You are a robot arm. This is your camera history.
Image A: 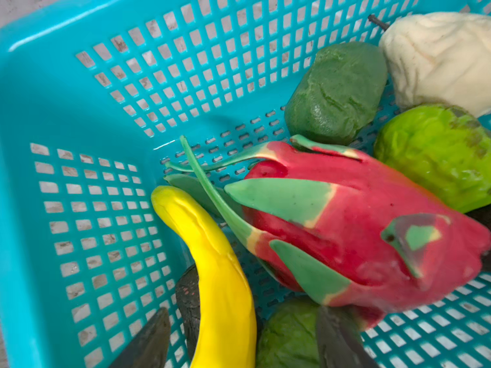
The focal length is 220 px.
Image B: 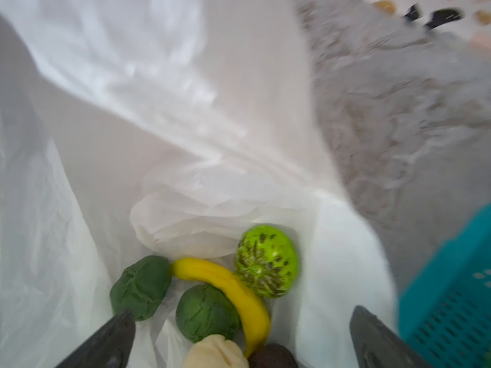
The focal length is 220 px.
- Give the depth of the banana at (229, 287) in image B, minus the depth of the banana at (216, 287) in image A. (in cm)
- 11.8 centimetres
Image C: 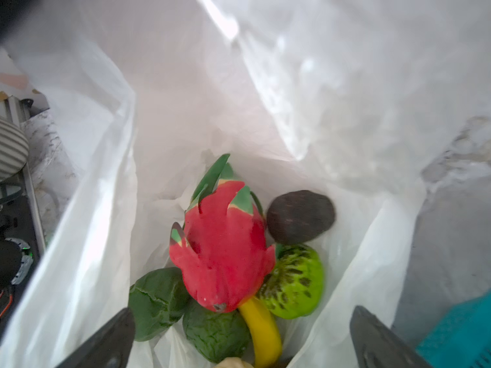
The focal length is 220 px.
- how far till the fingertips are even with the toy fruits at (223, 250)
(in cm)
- 8.0 centimetres
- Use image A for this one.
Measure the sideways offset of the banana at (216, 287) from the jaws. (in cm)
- 1.4 centimetres left
